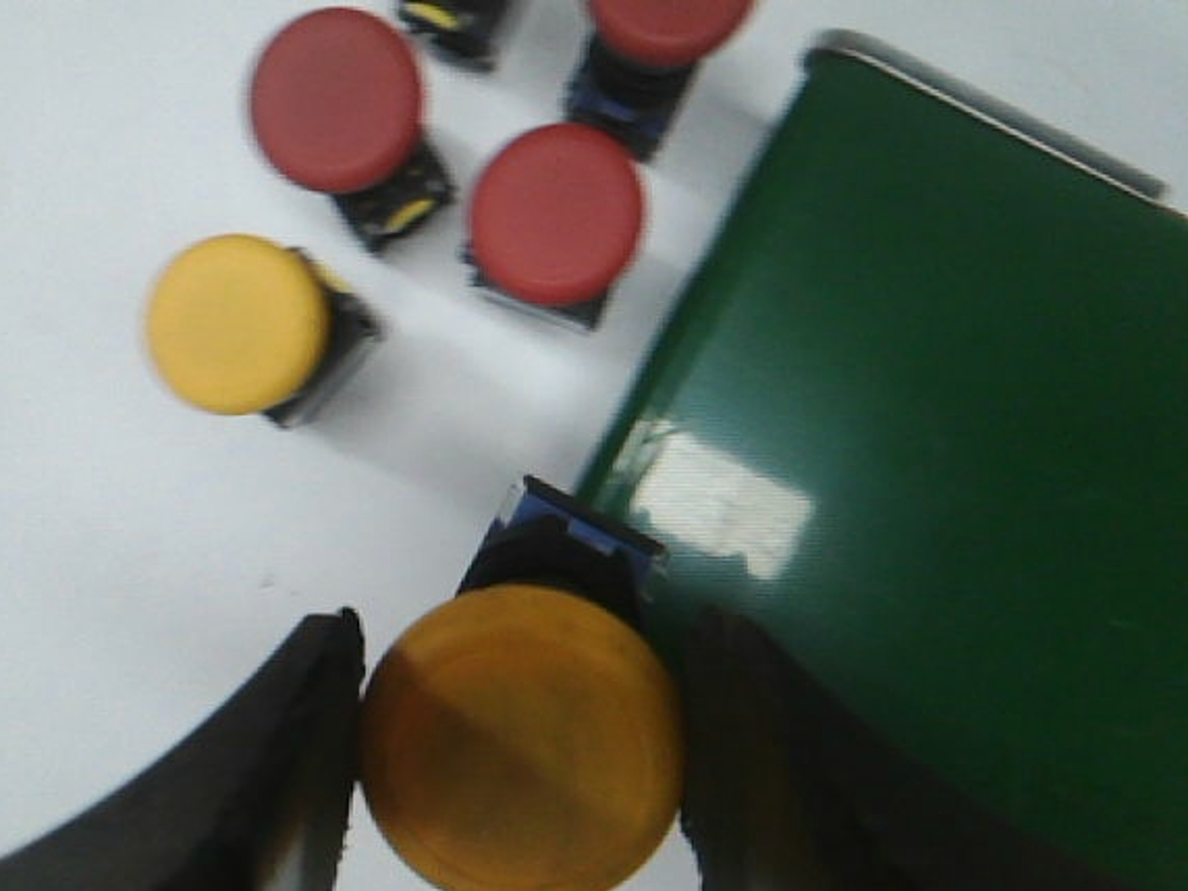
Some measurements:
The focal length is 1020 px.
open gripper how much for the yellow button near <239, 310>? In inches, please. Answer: 1.5 in.
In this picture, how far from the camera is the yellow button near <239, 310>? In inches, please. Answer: 8.4 in.
